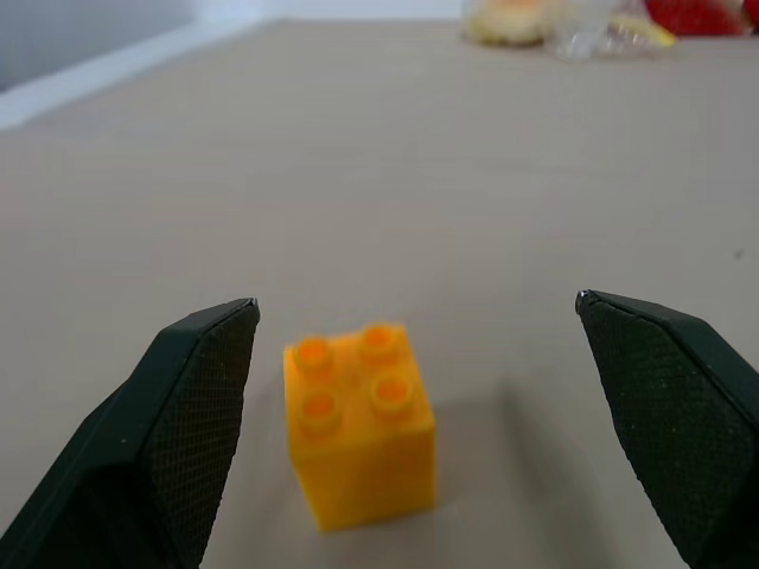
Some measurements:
the yellow-orange cube - width (cm): 3.2
the yellow-orange cube tip-to-tip length (cm): 4.8
